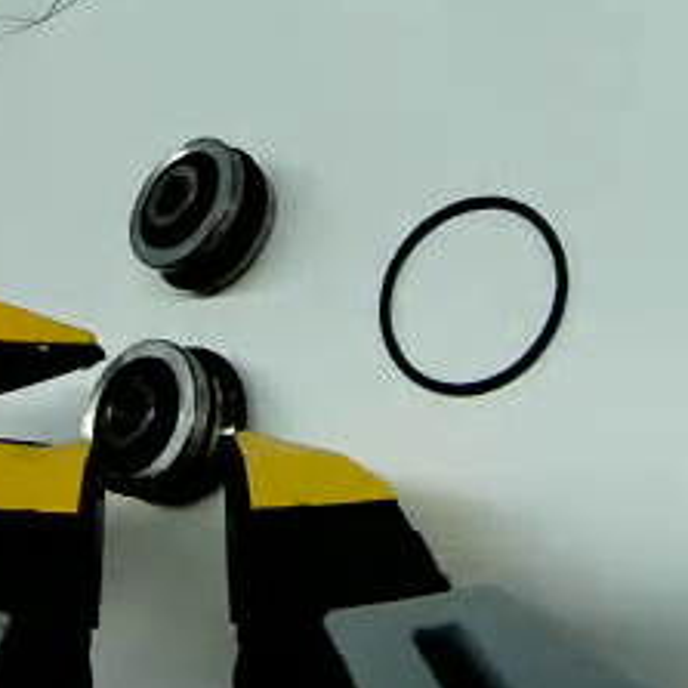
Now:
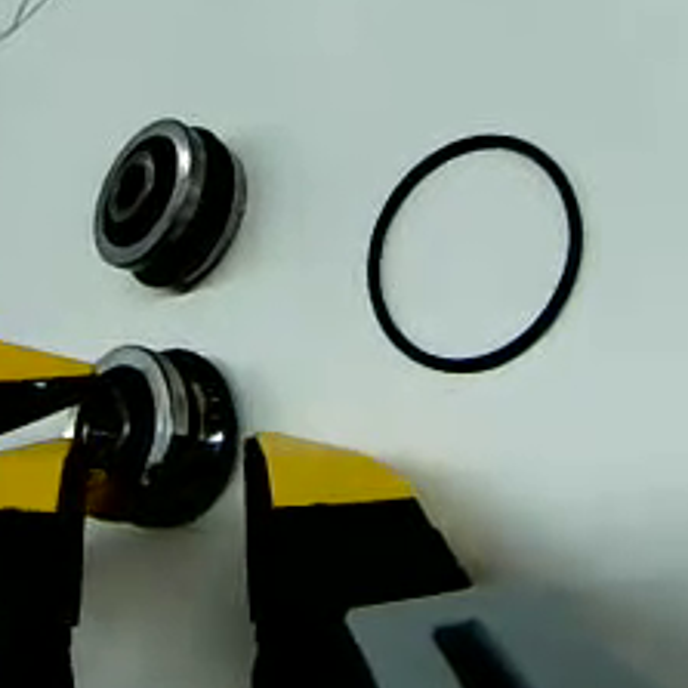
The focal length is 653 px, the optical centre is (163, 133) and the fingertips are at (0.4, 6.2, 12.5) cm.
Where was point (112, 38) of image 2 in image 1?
[153, 45]
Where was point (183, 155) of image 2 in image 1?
[224, 174]
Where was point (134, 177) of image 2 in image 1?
[175, 187]
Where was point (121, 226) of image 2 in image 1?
[159, 230]
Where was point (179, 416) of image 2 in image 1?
[199, 408]
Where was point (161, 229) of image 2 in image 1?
[198, 239]
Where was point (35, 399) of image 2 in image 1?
[38, 362]
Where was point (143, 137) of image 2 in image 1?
[186, 151]
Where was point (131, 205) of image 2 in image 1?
[171, 212]
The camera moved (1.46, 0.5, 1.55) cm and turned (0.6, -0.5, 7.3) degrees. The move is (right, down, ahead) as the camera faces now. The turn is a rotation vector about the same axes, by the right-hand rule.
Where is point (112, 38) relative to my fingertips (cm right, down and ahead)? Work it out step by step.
Match in image 1: (153, 45)
Lens distortion: small
Corrected for the turn = (153, 45) rotated by (-0.6, 0.5, -7.3) degrees = (148, 54)
Disparity in x = 148 - 112 = 36 px
Pixels from centre = 148 - 163 = -15 px
Depth = (focal length × move right - pixels from centre × move ahead) / disparity = (653 × 1.46 - (-15) × 1.55) / 36 = (953.38 - (-23.25)) / 36 = 976.63 / 36 = 27.1 cm
Right of the camera = (x - centre x) × depth / focal length = (112 - 163) × 27.1 / 653 = -2.1 cm
Down from the camera = (y - centre y) × depth / focal length = (38 - 133) × 27.1 / 653 = -3.9 cm
From the fingertips = (right, down, depth) - fingertips = (-2.1, -3.9, 27.1) - (0.4, 6.2, 12.5) = (-2.5, -10.1, 14.6) cm
If I closed now, would that point be between the fingertips? no
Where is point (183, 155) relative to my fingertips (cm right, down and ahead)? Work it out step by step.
Match in image 1: (224, 174)
Lens distortion: small
Corrected for the turn = (224, 174) rotated by (-0.6, 0.5, -7.3) degrees = (235, 172)
Disparity in x = 235 - 183 = 52 px
Pixels from centre = 235 - 163 = 72 px
Depth = (focal length × move right - pixels from centre × move ahead) / disparity = (653 × 1.46 - 72 × 1.55) / 52 = (953.38 - 111.6) / 52 = 841.78 / 52 = 16.2 cm
Right of the camera = (x - centre x) × depth / focal length = (183 - 163) × 16.2 / 653 = 0.5 cm
Down from the camera = (y - centre y) × depth / focal length = (155 - 133) × 16.2 / 653 = 0.5 cm
From the fingertips = (right, down, depth) - fingertips = (0.5, 0.5, 16.2) - (0.4, 6.2, 12.5) = (0.1, -5.7, 3.7) cm
If I closed now, would that point be between the fingertips? no
